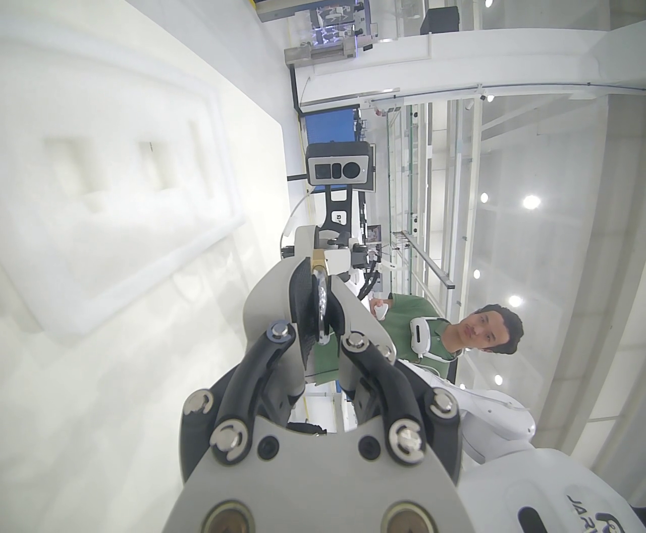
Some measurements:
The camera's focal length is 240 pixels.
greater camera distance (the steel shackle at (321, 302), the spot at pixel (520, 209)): the spot at pixel (520, 209)
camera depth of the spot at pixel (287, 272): 12 cm
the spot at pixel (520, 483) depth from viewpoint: 27 cm
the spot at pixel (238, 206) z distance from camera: 48 cm
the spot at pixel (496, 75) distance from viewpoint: 287 cm
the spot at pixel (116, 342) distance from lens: 24 cm
